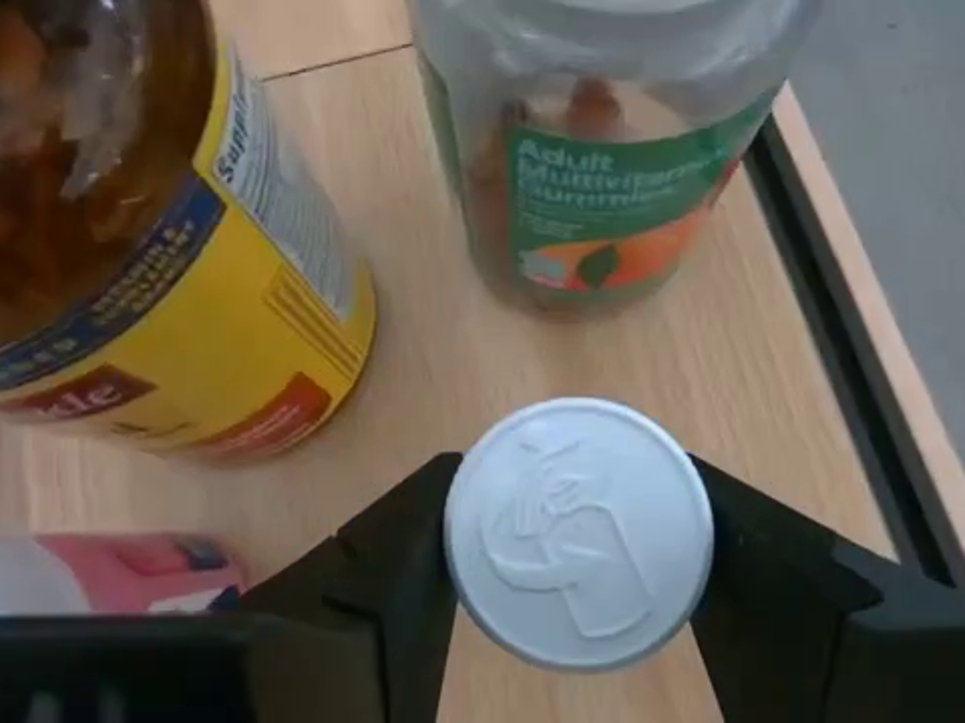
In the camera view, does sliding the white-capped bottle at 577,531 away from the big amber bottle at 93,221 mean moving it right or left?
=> right
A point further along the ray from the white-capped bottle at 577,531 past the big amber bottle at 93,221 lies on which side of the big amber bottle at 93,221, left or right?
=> left
